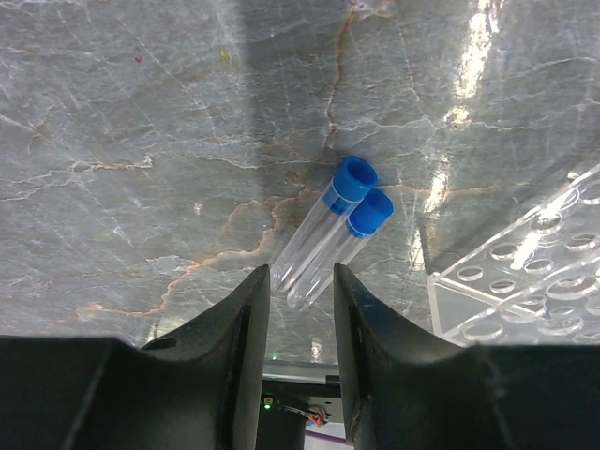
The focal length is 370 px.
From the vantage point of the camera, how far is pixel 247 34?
9.8 cm

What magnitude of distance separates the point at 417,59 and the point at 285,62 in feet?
0.119

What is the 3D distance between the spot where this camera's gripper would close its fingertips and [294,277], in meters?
0.037

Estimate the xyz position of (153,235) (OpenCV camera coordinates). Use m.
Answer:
(-0.071, 0.004, 0.170)

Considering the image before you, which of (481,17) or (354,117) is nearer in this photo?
(481,17)

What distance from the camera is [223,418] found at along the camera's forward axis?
67 mm

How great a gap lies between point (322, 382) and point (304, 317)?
0.379ft

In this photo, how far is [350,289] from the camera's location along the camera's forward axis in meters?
0.109

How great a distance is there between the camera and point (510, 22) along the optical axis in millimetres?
90

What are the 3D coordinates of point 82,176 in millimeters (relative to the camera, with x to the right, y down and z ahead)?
(-89, -20, 145)

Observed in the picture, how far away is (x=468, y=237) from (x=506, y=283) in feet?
0.140

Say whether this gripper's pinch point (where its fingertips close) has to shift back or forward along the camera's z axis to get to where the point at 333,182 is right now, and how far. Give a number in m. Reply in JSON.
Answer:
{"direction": "back", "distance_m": 0.024}

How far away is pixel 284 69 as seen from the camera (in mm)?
104

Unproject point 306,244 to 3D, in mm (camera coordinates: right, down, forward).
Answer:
(0, 8, 163)

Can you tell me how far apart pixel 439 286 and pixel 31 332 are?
29.9cm

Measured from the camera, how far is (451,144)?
11.8 centimetres

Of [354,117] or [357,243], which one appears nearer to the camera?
[354,117]

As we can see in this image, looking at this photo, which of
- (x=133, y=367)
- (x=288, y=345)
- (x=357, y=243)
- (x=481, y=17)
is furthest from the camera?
(x=288, y=345)

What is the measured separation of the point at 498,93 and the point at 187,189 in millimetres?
112

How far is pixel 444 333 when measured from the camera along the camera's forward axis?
0.216 m

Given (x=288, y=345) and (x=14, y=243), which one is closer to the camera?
(x=14, y=243)

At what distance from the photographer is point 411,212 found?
0.471 feet

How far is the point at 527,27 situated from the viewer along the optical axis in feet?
0.296

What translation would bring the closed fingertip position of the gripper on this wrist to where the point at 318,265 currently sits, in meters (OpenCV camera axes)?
(0.008, 0.000, 0.025)

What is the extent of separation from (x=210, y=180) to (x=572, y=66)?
0.118m

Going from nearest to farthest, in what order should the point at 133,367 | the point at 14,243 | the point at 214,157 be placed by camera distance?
the point at 133,367 → the point at 214,157 → the point at 14,243

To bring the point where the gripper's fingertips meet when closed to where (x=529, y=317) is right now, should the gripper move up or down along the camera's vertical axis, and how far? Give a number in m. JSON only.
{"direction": "down", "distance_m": 0.031}
